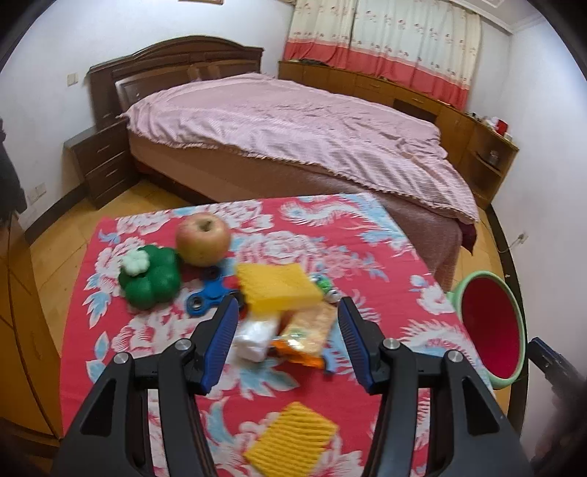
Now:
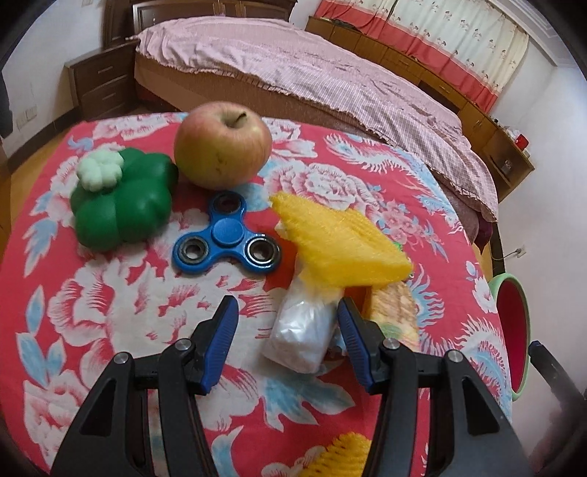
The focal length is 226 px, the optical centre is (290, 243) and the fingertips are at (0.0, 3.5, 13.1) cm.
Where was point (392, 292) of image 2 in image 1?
[312, 312]
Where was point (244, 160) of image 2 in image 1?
[214, 250]
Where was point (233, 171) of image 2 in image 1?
[209, 257]
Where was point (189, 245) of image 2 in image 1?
[194, 300]
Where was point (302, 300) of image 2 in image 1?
[249, 321]
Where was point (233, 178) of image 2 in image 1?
[211, 261]
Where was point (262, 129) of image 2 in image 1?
[222, 227]
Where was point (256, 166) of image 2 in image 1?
[222, 251]
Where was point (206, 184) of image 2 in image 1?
[198, 265]
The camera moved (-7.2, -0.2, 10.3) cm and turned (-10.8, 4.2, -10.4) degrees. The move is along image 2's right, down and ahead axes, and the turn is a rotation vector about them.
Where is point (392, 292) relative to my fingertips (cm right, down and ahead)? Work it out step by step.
Same point in image 1: (312, 312)
Lens distortion: too large to triangulate
Estimated depth ≈ 13.6 cm
Right of the camera ≈ 6.7 cm
Down from the camera ≈ 3.2 cm
Offset = (right, down, depth) - fingertips = (6.7, 3.2, 13.6) - (0.0, 3.5, 13.1) = (6.7, -0.3, 0.5) cm
Between the fingers? no
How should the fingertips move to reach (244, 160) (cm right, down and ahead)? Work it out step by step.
Same point in image 1: (214, 250)
Lens distortion: too large to triangulate
Estimated depth ≈ 13.9 cm
Right of the camera ≈ -3.0 cm
Down from the camera ≈ -5.4 cm
Offset = (right, down, depth) - fingertips = (-3.0, -5.4, 13.9) - (0.0, 3.5, 13.1) = (-3.0, -8.9, 0.8) cm
Between the fingers? no
